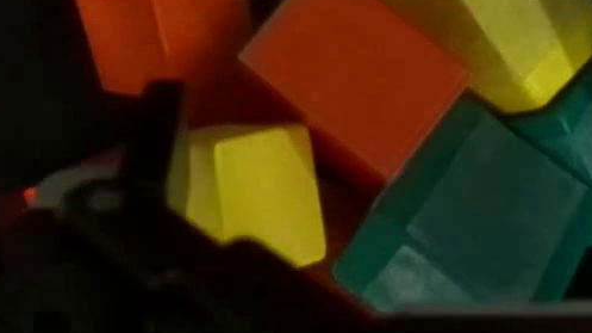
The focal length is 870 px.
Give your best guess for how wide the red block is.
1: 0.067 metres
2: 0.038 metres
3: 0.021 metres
2

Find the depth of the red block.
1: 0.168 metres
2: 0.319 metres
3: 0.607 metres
1

